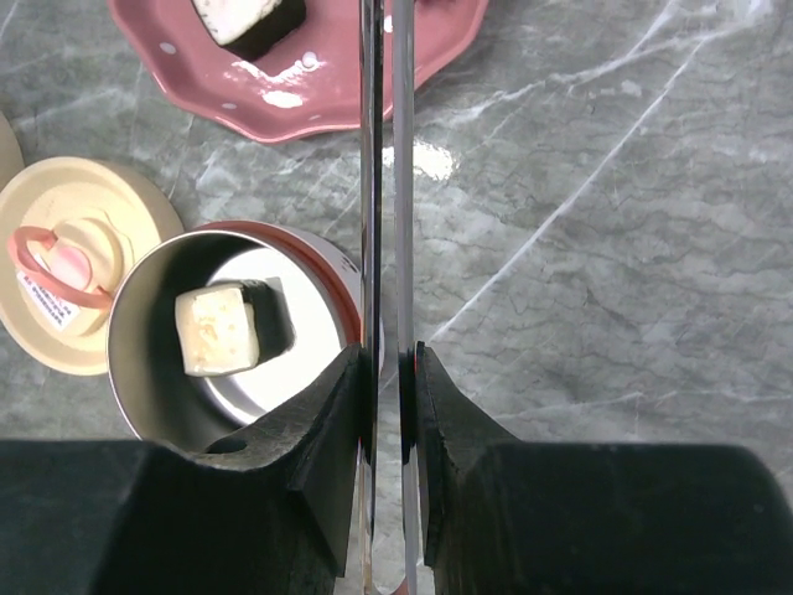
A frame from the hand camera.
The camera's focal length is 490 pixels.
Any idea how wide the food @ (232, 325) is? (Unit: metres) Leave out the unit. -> 0.05
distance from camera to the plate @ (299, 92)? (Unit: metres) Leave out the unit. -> 0.23
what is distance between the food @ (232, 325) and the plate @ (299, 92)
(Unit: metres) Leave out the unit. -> 0.11
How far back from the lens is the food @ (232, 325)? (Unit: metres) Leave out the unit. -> 0.22
